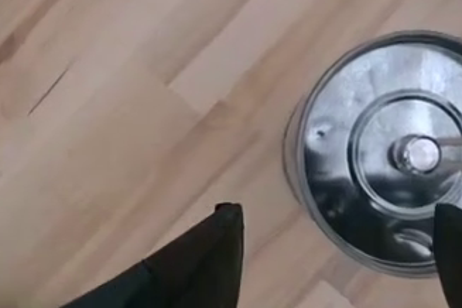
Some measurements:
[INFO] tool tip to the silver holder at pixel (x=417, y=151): 4 cm.
